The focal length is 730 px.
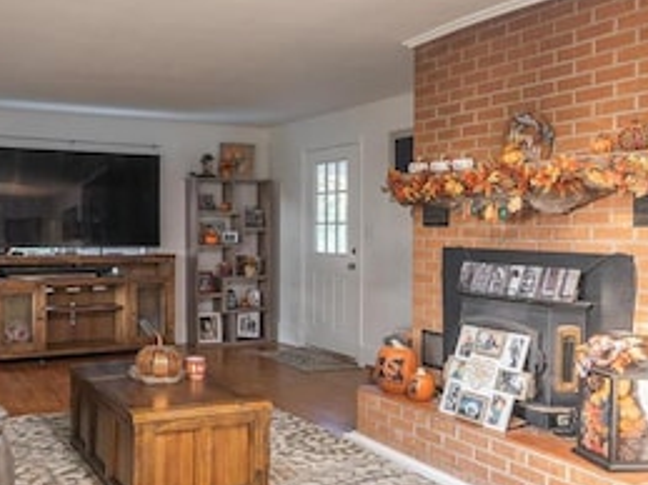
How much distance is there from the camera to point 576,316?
3276 millimetres

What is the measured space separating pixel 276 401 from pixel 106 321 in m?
2.29

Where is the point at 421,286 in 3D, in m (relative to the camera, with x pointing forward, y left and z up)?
(4.16, -0.51, -0.25)

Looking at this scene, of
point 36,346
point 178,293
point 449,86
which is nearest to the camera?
point 449,86

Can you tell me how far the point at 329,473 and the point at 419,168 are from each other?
5.58ft

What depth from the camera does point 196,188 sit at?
22.4 feet

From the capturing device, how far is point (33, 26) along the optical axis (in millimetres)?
3682

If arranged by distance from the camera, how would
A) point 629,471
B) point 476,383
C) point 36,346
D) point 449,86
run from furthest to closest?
point 36,346
point 449,86
point 476,383
point 629,471

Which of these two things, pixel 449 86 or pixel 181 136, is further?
pixel 181 136

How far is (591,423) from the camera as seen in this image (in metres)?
2.90

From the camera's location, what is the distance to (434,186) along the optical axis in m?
3.86

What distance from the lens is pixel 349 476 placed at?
3337mm

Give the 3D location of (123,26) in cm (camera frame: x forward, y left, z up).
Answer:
(376, 106, 113)

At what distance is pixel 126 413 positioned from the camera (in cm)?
274

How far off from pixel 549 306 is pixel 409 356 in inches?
31.7

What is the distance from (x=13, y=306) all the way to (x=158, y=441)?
3749mm

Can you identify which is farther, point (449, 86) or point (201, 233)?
point (201, 233)

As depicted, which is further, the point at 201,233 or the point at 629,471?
the point at 201,233

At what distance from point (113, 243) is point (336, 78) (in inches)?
105

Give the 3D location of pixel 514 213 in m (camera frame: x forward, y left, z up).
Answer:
(3.51, -0.84, 0.12)

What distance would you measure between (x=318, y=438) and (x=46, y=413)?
1680 millimetres

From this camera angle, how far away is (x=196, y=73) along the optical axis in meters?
4.94

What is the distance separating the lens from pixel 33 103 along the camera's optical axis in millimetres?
5845
